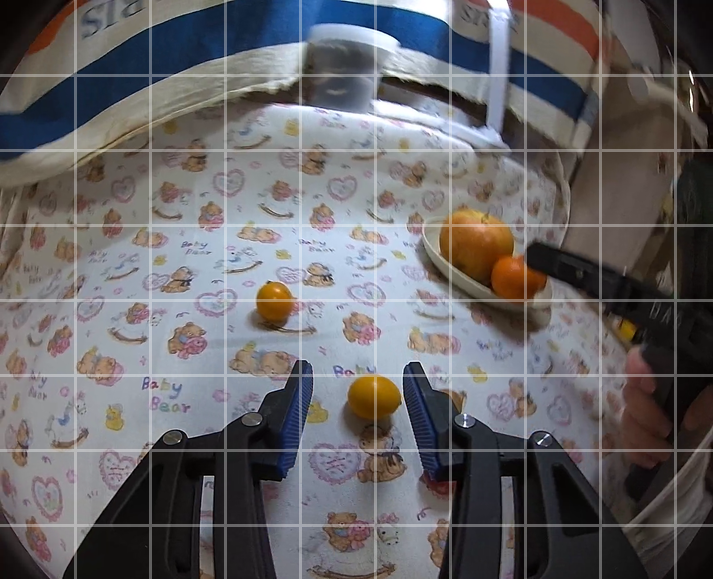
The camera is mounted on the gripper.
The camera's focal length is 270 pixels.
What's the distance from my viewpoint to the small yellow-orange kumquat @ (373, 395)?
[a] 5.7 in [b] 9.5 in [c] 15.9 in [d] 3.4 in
[a]

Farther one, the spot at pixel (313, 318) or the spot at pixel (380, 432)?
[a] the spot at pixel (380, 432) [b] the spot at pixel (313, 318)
[b]

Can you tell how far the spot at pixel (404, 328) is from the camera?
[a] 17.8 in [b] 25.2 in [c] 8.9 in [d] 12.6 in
[c]

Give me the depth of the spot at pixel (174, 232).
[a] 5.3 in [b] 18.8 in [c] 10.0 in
[c]

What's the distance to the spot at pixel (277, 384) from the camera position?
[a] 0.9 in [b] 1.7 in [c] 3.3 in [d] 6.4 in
[d]

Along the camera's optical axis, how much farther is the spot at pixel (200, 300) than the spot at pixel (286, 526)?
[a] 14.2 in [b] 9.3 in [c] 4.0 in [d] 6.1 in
[c]

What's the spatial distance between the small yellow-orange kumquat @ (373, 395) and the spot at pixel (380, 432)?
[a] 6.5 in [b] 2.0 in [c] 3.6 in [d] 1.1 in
[d]

